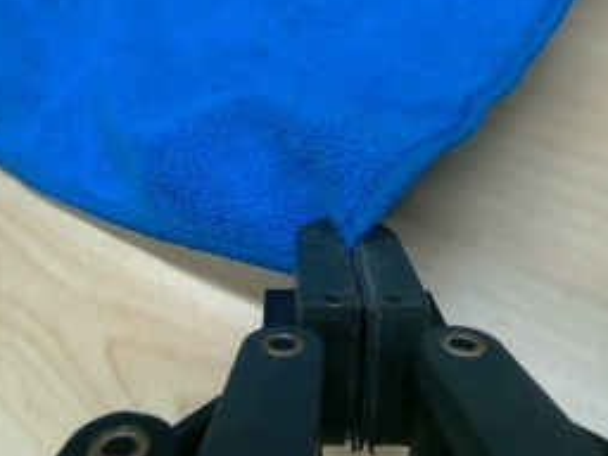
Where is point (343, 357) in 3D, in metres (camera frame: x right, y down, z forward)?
(0.006, 0.020, 0.080)

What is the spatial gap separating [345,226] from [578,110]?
0.085 meters

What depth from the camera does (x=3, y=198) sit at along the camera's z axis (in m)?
0.176

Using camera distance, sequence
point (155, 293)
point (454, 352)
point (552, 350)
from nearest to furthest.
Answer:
point (454, 352) → point (552, 350) → point (155, 293)

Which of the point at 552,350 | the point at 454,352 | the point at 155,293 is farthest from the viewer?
the point at 155,293

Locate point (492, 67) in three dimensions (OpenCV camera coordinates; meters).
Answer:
(0.051, -0.044, 0.141)

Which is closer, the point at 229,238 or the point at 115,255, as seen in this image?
the point at 229,238

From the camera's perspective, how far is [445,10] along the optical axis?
16.4 centimetres

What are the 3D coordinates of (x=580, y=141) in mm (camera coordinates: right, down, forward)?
(75, -24, 141)

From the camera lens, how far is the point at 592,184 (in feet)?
0.445

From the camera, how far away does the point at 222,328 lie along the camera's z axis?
5.48 inches

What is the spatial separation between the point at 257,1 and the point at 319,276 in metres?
0.133

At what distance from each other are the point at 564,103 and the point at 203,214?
0.349 feet

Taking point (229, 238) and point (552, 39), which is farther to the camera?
point (552, 39)

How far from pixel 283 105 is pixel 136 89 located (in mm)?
64

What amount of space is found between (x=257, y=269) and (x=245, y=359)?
70mm

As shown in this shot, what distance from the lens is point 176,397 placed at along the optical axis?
0.133m

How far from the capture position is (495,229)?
13.6cm

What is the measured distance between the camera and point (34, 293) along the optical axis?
6.14 inches

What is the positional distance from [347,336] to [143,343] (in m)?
0.082

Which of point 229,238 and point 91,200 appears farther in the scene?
point 91,200

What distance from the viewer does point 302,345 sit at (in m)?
0.072

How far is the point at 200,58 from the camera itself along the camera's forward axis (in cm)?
17.6
